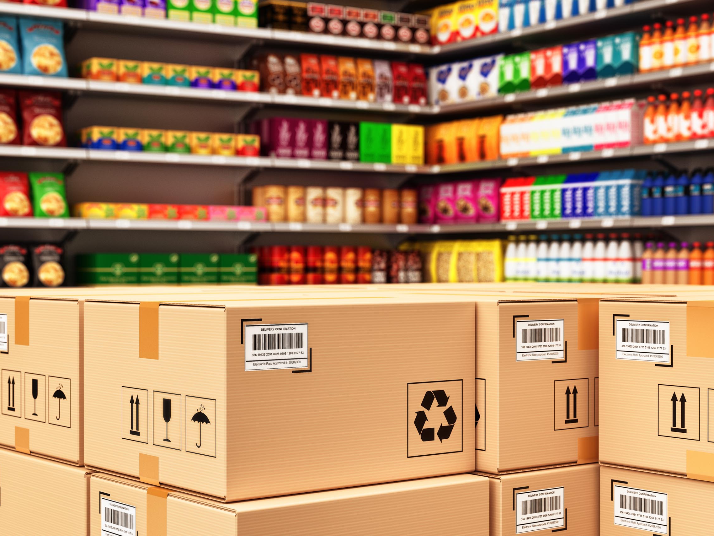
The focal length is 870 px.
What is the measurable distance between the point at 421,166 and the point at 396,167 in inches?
7.9

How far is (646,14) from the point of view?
14.8 feet

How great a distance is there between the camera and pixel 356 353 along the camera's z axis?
1129 mm

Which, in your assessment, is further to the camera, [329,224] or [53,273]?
[329,224]

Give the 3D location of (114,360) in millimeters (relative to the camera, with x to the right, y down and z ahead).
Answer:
(-340, 130, 1208)

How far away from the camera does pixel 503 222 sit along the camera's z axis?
5044 millimetres

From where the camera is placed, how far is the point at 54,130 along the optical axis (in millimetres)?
4322

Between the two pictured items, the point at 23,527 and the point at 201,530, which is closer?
the point at 201,530

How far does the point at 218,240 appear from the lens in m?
5.19

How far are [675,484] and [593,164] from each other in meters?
4.14

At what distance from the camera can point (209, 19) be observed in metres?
4.73

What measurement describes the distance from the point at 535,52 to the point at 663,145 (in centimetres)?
105

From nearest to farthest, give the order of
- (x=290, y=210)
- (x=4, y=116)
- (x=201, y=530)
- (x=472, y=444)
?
(x=201, y=530) < (x=472, y=444) < (x=4, y=116) < (x=290, y=210)

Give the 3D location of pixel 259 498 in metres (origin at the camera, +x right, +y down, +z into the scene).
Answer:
(-0.11, 0.27, 1.02)

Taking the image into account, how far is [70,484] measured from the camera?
1.25m

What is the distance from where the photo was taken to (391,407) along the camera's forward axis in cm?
116

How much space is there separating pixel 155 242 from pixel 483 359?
13.0 ft

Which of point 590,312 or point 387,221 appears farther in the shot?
point 387,221

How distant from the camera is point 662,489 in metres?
1.22

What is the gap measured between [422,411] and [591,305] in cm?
35

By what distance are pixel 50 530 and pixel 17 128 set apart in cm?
340

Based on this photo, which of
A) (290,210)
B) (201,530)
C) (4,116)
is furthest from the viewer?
(290,210)

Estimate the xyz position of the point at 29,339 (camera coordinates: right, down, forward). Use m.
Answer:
(-0.54, 0.12, 1.41)
